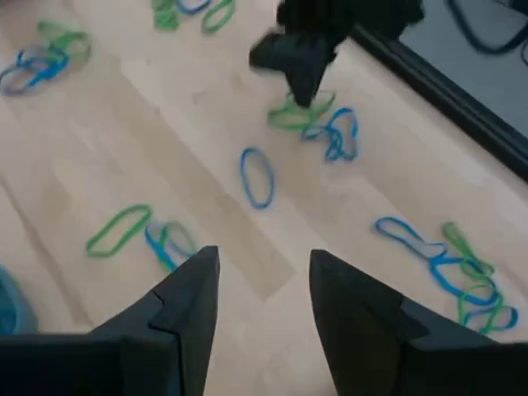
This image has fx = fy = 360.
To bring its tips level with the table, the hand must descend two hundred fifty-three millimetres.
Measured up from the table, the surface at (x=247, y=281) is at zero millimetres.
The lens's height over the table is three hundred fifty-eight millimetres.
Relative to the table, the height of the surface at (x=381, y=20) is one hundred sixty-three millimetres.
